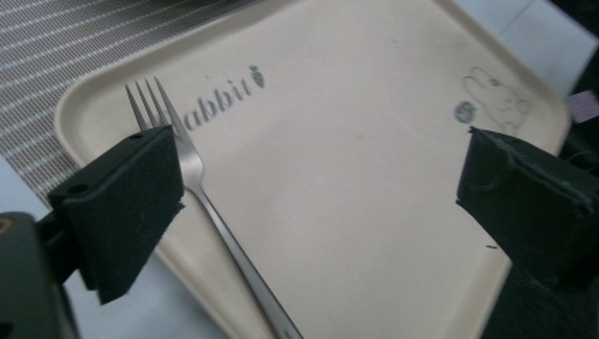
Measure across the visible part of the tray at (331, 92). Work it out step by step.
Real size ≈ 27.5 cm
Opposite edges: (196, 30), (507, 267)
Apparent size = sqrt((507 - 196)^2 + (267 - 30)^2) = 391 px
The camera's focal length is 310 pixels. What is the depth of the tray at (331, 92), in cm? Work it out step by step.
Distance from the camera = focal length * real size / apparent size = 310 * 27.5 / 391 = 21.8 cm
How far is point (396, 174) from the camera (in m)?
0.227
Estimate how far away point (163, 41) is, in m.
0.218
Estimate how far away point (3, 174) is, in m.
0.155
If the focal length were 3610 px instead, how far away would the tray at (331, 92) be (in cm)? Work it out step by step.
Distance from the camera = focal length * real size / apparent size = 3610 * 27.5 / 391 = 253.9 cm
